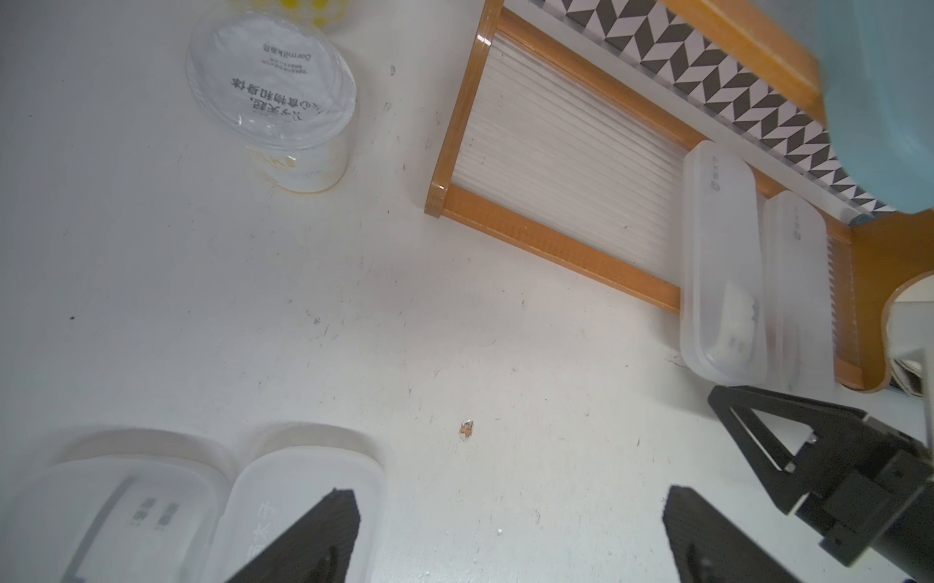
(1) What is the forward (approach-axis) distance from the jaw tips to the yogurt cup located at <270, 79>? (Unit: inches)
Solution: ~5.3 inches
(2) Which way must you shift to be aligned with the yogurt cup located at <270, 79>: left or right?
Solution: Left
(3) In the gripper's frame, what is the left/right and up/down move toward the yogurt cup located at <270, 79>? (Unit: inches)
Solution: 4.4 inches left, then 4.3 inches up
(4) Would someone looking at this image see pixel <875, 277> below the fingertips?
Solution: No
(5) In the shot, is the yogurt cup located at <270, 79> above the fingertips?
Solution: Yes
